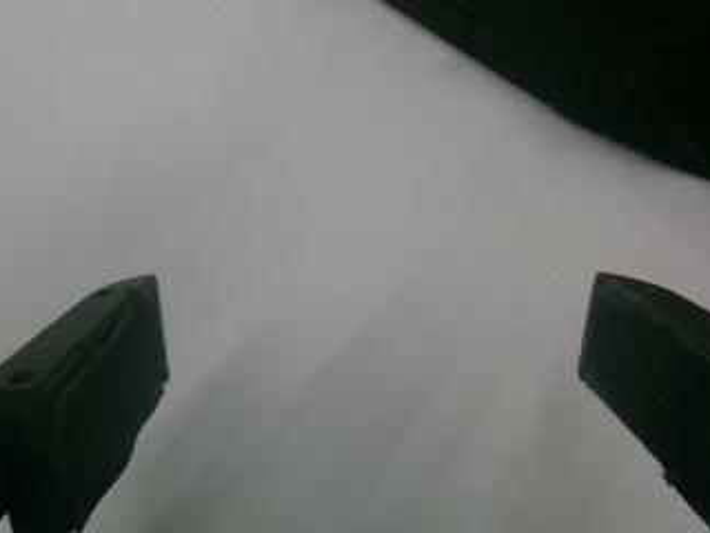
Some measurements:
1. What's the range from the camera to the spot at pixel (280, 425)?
About 12.4 cm.
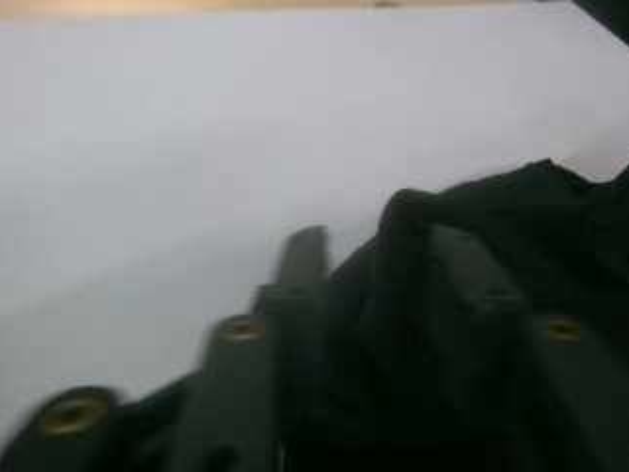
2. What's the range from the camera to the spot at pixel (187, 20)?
About 27.1 cm.
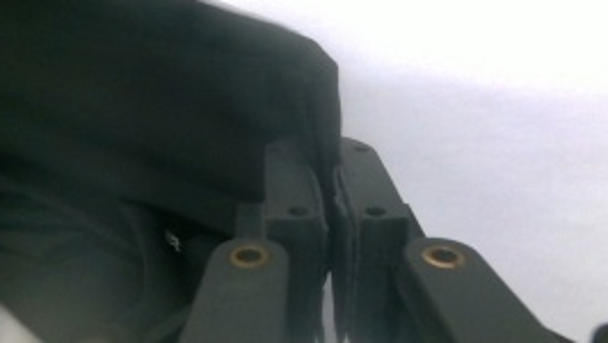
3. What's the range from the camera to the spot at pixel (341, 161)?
About 9.9 cm.
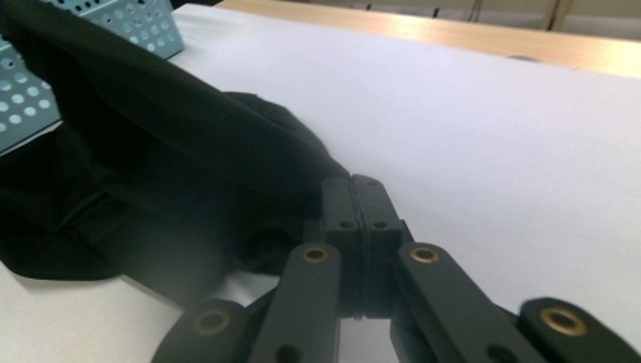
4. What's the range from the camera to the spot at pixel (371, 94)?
About 29.9 cm.
